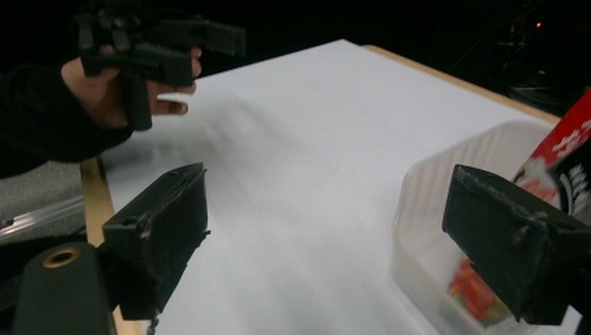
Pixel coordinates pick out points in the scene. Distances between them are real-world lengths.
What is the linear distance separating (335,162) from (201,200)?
0.27m

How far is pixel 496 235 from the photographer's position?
0.07m

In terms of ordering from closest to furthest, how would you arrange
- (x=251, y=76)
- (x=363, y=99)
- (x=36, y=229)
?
(x=363, y=99), (x=251, y=76), (x=36, y=229)

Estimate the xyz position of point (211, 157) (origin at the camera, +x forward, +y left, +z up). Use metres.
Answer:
(0.367, 0.101, 0.012)

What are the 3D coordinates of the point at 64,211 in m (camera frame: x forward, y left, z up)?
(1.112, 0.851, -0.164)

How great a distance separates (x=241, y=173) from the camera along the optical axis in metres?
0.34

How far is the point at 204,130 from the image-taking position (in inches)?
16.24

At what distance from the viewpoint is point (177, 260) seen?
0.252 feet

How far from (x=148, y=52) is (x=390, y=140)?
0.28 m

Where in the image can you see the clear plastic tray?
(423,210)

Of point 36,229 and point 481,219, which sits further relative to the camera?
point 36,229

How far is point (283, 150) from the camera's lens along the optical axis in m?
0.37

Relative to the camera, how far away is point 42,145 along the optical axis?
0.973ft

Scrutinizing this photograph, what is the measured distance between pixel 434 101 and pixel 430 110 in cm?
3.1

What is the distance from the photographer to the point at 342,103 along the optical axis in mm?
452

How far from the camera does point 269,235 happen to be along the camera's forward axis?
27.4 centimetres

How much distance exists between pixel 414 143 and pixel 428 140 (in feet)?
0.06

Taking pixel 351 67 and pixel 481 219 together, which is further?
pixel 351 67
